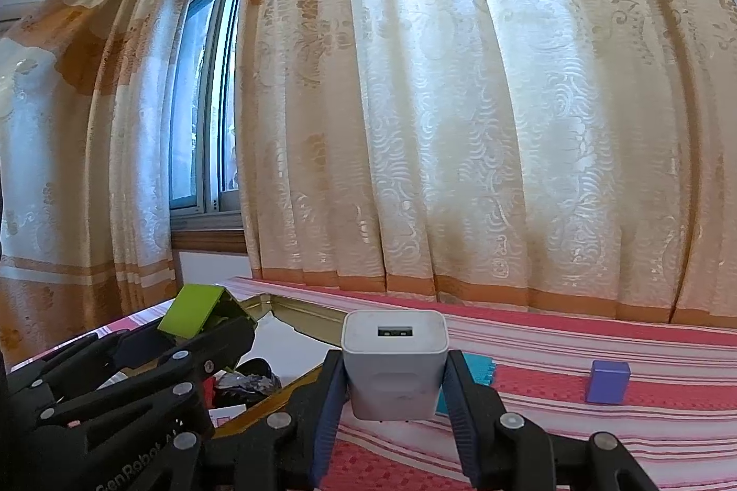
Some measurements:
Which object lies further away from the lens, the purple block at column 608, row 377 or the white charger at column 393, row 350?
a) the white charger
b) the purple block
b
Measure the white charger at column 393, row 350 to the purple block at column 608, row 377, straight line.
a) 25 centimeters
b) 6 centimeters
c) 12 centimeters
a
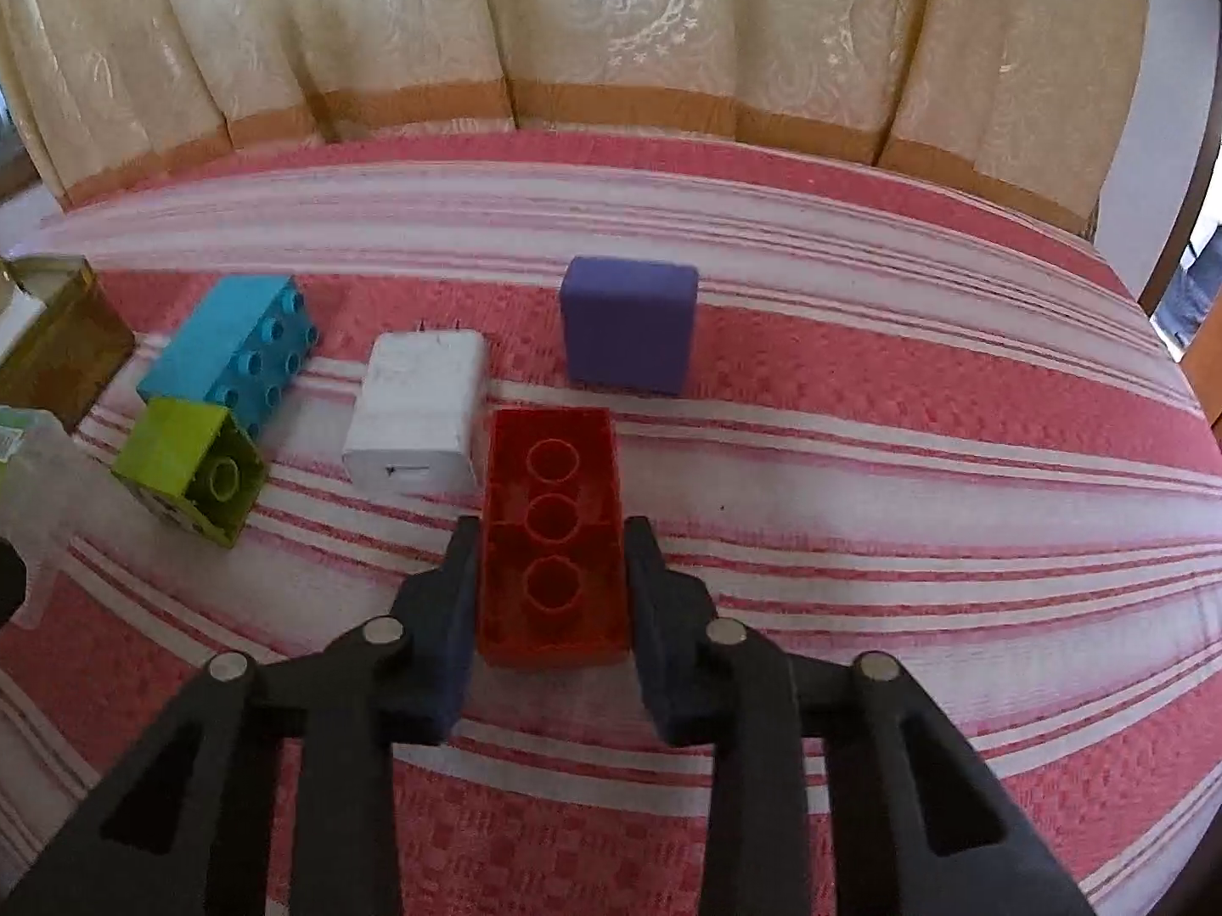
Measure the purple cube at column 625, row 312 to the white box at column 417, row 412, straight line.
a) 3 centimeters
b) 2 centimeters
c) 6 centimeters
c
